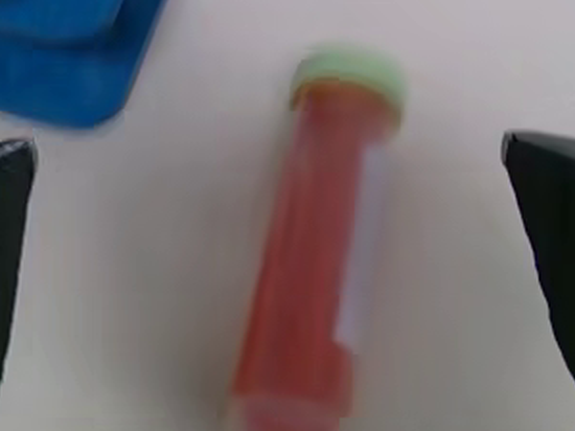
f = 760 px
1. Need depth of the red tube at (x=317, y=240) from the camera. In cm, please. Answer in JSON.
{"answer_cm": 19.2}
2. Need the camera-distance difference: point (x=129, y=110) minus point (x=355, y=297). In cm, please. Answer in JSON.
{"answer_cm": 3.6}
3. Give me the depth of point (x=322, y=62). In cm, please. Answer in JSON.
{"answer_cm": 22.0}
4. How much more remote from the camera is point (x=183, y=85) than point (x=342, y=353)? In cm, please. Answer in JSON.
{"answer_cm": 5.6}
